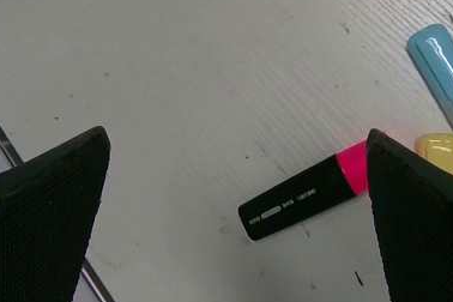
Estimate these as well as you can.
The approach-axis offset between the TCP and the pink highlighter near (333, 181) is 4.9 centimetres.
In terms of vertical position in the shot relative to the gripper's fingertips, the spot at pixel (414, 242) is further down.
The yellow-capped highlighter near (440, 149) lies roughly 15.7 centimetres from the fingertips.
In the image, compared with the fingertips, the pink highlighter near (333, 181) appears lower.
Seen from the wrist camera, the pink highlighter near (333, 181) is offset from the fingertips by 5.2 centimetres to the right.
